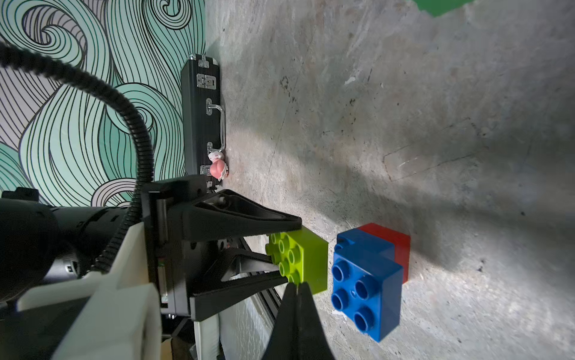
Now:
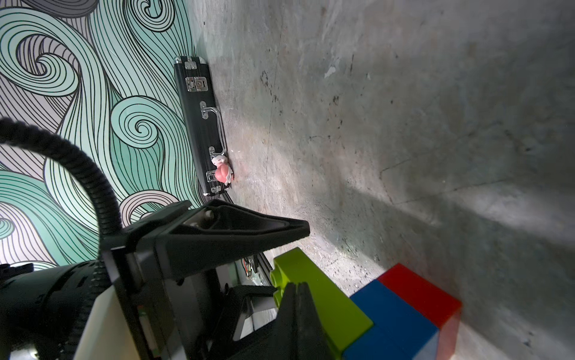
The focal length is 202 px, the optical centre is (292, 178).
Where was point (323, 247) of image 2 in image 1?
[322, 229]
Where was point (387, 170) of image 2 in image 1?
[389, 155]
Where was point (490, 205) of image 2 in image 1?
[461, 173]
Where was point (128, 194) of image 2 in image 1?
[109, 180]
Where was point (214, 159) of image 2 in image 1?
[211, 154]
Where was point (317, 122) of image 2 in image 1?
[332, 119]
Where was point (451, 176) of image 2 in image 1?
[436, 155]
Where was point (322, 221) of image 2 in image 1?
[324, 205]
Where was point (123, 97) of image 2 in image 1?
[124, 82]
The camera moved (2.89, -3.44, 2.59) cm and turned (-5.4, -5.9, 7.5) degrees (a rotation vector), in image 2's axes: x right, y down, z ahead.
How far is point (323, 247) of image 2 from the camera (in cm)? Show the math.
Match in image 1: (322, 229)
Lens distortion: small
Corrected for the turn = (322, 229) rotated by (5.4, 5.9, -7.5) degrees = (348, 204)
Parallax in y = 204 - 247 = -43 px
Pixels from centre = 204 - 178 = 26 px
Depth = (focal length · move down - pixels from centre · move ahead) / parallax = (202 · (-3.44) - 26 · 2.59) / (-43) = (-694.88 - 67.34) / (-43) = -762.22 / (-43) = 17.7 cm
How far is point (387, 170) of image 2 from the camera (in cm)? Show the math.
Match in image 1: (389, 155)
Lens distortion: small
Corrected for the turn = (389, 155) rotated by (5.4, 5.9, -7.5) degrees = (413, 119)
Parallax in y = 119 - 170 = -51 px
Pixels from centre = 119 - 178 = -59 px
Depth = (focal length · move down - pixels from centre · move ahead) / parallax = (202 · (-3.44) - (-59) · 2.59) / (-51) = (-694.88 - (-152.81)) / (-51) = -542.07 / (-51) = 10.6 cm
